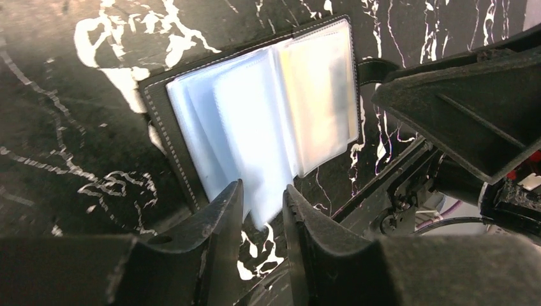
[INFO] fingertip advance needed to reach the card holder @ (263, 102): 5 cm
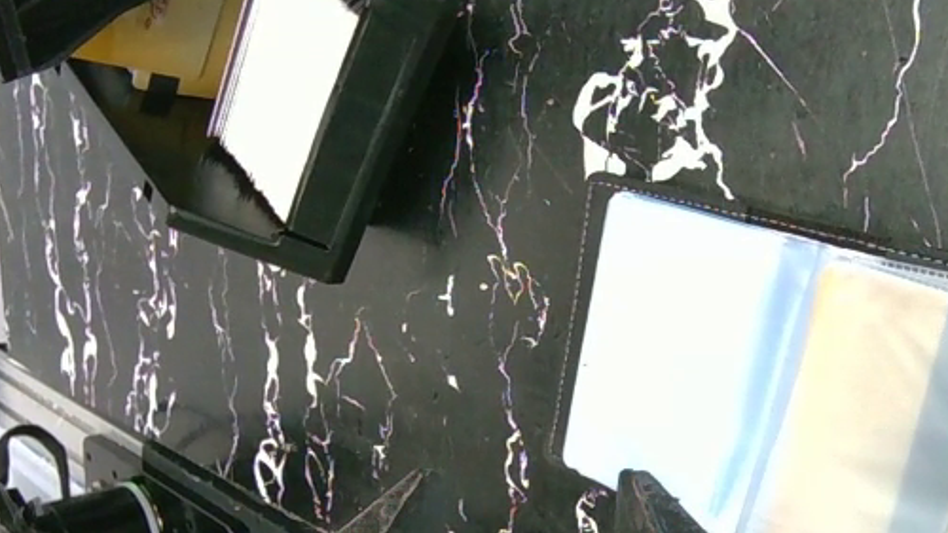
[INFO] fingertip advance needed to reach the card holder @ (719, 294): 10 cm
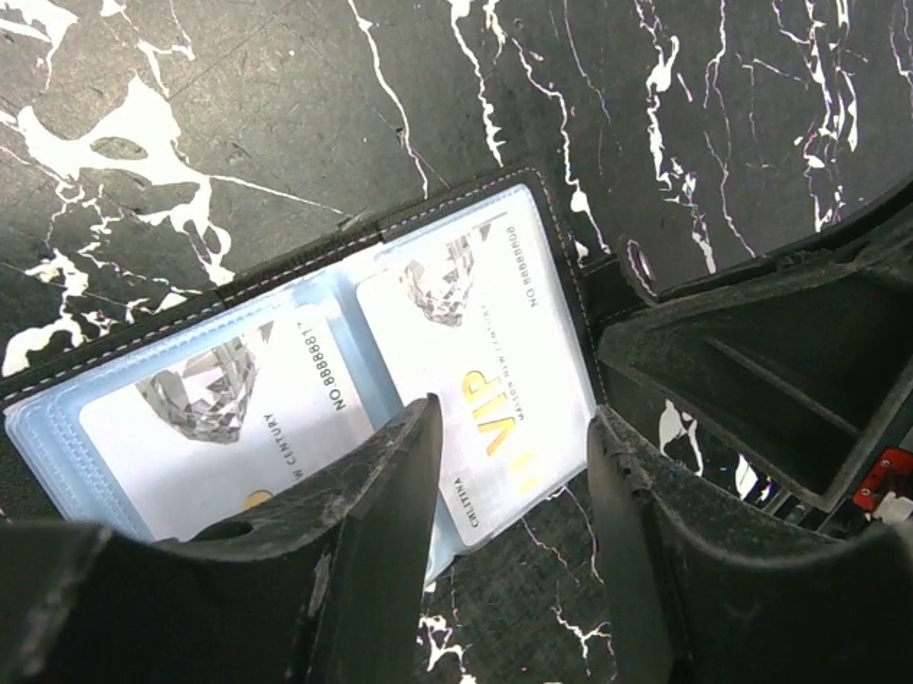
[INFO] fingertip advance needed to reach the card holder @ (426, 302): 3 cm
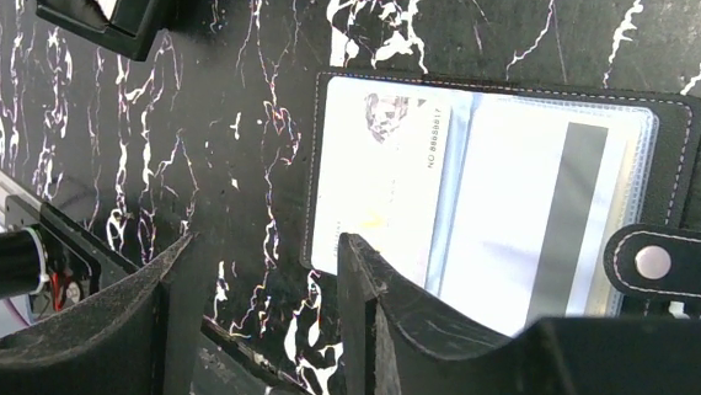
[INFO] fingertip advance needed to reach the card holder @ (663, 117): 4 cm
